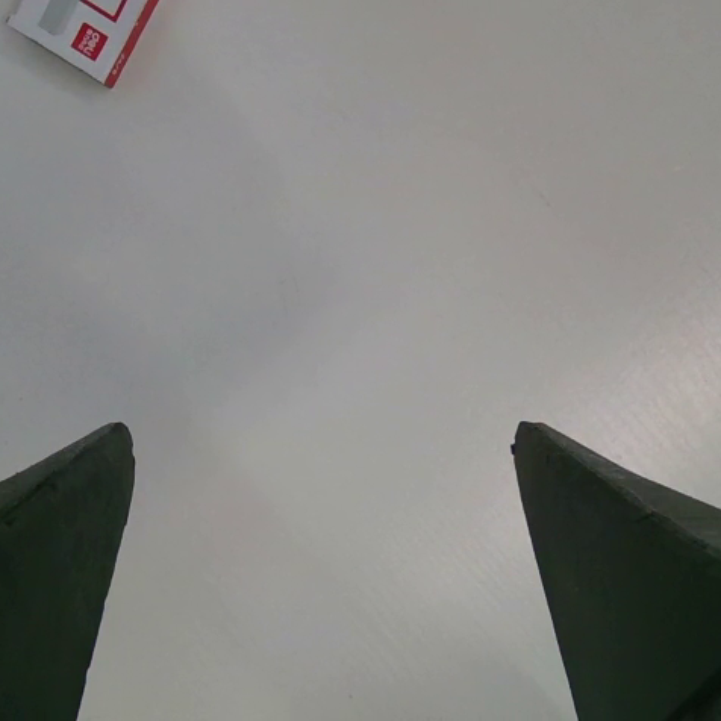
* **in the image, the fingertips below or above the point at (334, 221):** below
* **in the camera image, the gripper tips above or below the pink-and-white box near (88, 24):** below
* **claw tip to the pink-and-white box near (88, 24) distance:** 7.0 in
